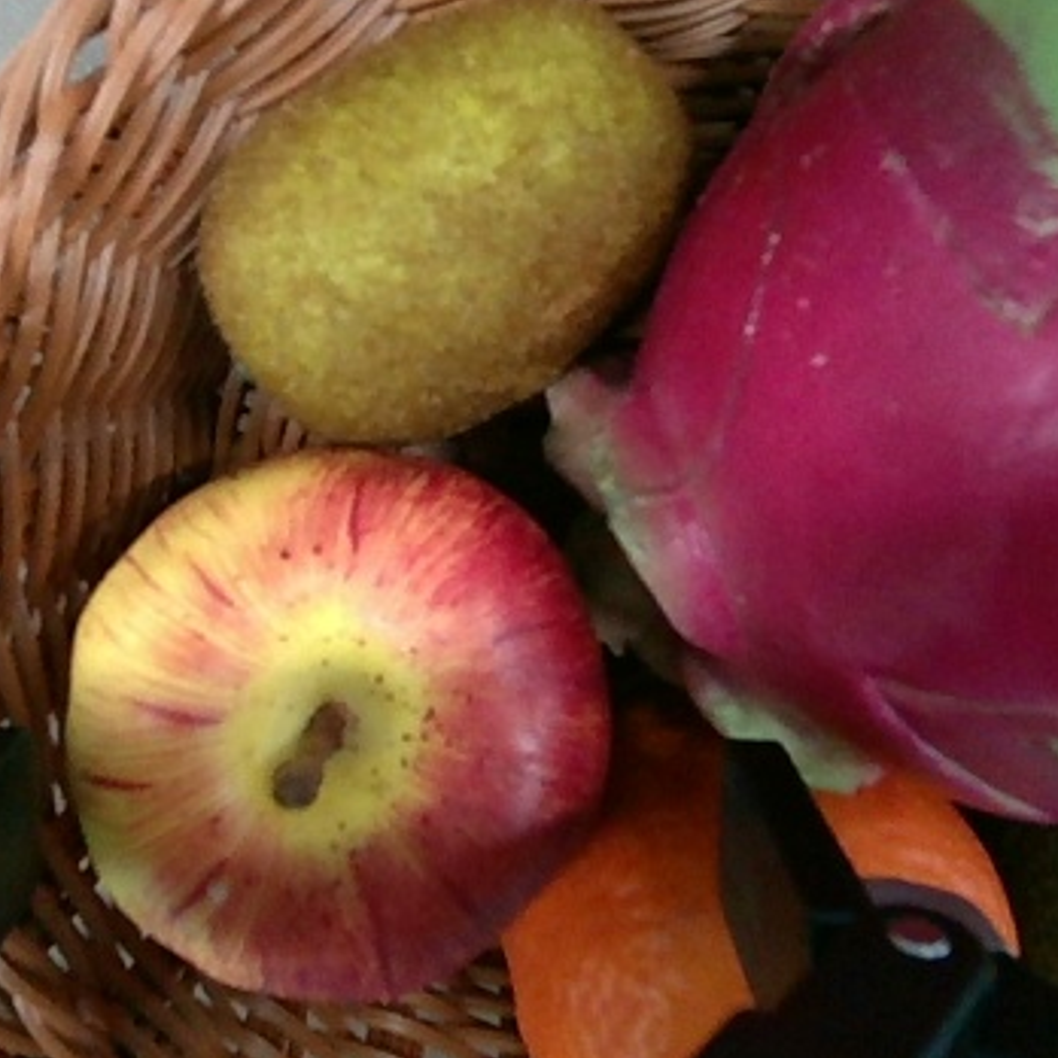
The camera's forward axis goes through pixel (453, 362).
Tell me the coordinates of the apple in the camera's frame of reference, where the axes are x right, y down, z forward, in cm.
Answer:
(-1.4, 4.3, 14.1)
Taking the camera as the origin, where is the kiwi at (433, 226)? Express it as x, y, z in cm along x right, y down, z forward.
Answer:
(-0.2, -1.6, 13.7)
